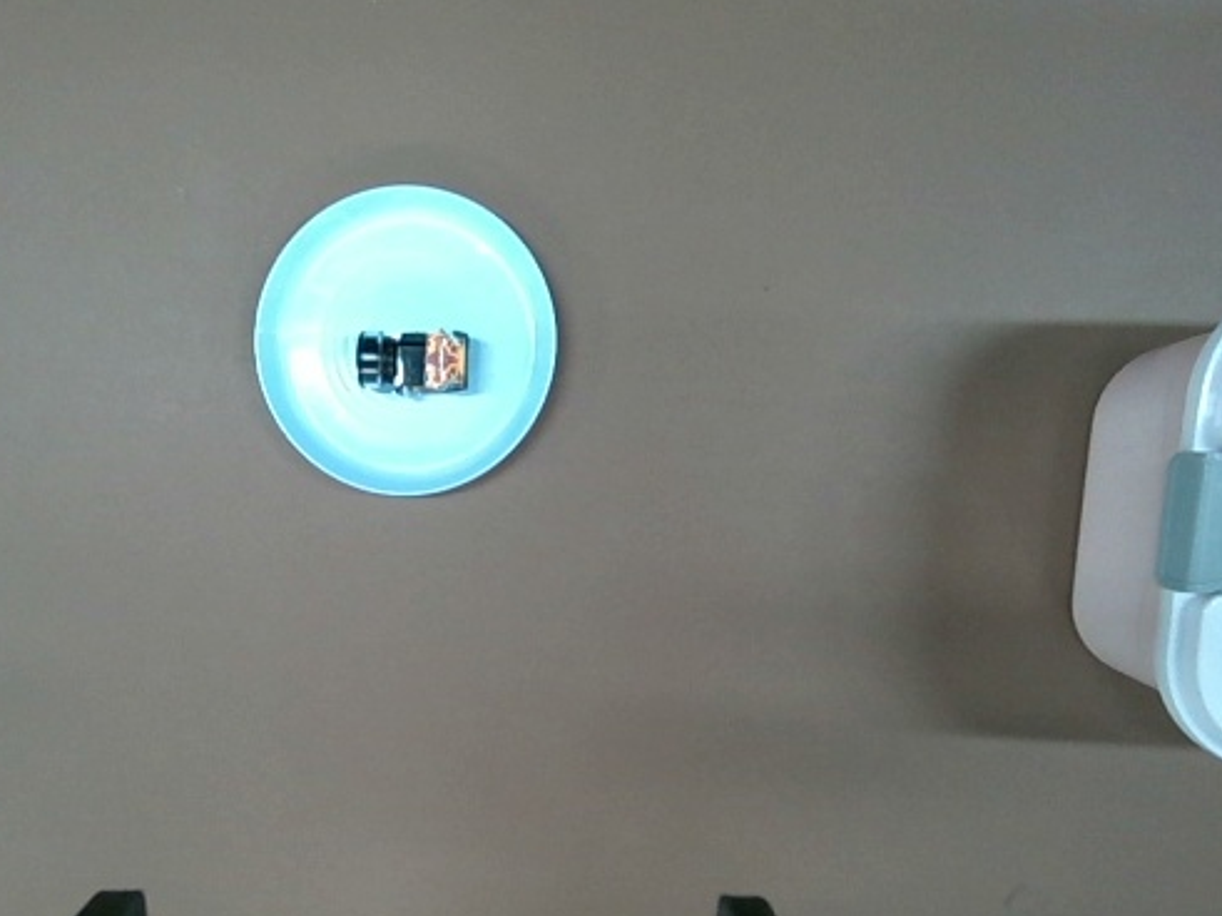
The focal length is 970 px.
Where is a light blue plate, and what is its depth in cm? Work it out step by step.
Position in the image: (394, 260)
Edge pixels: (405, 187), (405, 494)
Size in pixels = 494 - 187 = 307 px
Physical size ≈ 18.4 cm
Depth = focal length * physical size / size in pixels = 970 * 18.4 / 307 = 58.1 cm
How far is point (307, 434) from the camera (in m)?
0.603
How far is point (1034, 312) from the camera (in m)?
0.578
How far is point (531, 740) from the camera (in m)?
0.633
